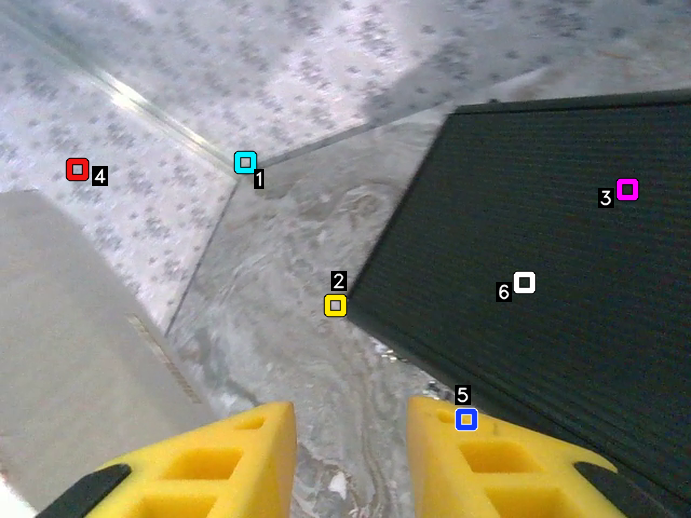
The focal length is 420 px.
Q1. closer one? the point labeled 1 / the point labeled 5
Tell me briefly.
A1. The point labeled 5, it seems.

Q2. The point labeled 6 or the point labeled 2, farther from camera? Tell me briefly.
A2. The point labeled 2 is more distant.

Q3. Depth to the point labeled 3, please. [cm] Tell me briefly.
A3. I'd estimate 21.9 centimetres.

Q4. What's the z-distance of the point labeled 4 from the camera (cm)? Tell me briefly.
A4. Close to 70.9 centimetres.

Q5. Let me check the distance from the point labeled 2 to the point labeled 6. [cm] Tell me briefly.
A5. Looks like 24.9 centimetres.

